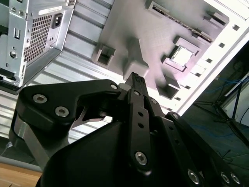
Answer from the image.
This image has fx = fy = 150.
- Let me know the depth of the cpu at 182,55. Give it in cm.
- Approximately 32.8 cm.
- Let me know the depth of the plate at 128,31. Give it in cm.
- Approximately 31.6 cm.
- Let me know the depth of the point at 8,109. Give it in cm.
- Approximately 44.0 cm.
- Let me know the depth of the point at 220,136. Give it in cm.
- Approximately 170.9 cm.
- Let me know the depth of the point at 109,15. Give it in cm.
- Approximately 30.1 cm.
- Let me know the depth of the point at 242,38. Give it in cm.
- Approximately 32.7 cm.
